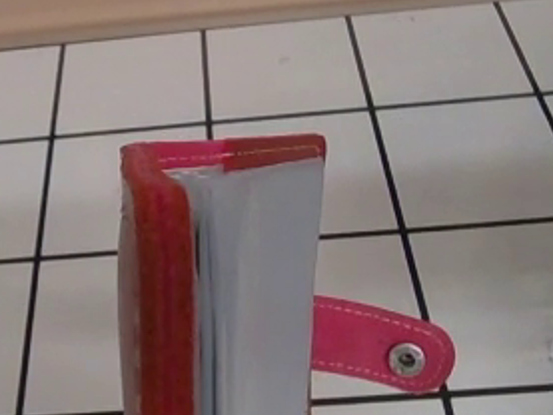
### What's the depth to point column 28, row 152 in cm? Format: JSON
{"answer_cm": 48.4}

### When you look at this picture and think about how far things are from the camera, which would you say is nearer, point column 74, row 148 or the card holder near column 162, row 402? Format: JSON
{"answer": "card holder near column 162, row 402"}

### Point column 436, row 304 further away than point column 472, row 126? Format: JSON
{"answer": false}

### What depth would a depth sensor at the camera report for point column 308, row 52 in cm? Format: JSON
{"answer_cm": 54.4}

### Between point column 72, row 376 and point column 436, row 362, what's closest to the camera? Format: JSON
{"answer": "point column 436, row 362"}

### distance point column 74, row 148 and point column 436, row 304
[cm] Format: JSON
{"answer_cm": 23.5}

